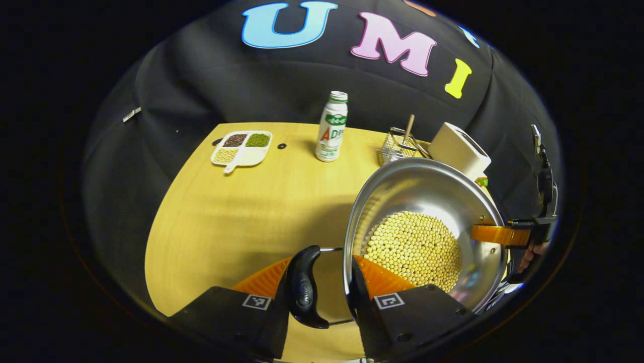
Would you say the white bottle or the steel pot is farther from the camera?
Answer: the white bottle
What's the range from the camera to the wooden table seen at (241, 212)? (Unit: centimeters)
Answer: 29.2 cm
Determine the physical width of the white bottle. (Unit: centimeters)
Answer: 5.8 cm
What is the true 3D distance from the white bottle seen at (332, 125) to the steel pot seen at (428, 196)? (Unit: centimeters)
Answer: 25.2 cm
